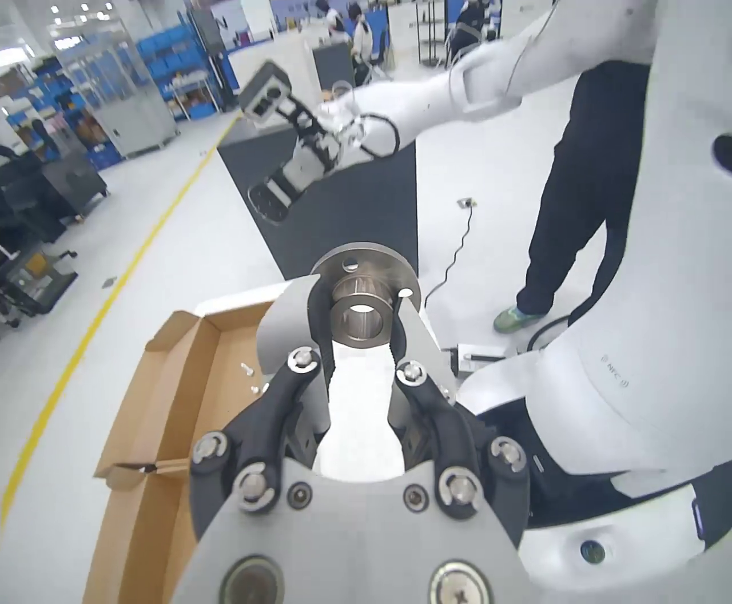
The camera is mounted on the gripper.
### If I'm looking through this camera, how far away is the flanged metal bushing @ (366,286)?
approximately 0.4 ft

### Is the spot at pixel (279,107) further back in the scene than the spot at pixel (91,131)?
no

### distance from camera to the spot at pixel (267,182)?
approximately 1.2 ft

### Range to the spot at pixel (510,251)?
approximately 5.5 ft

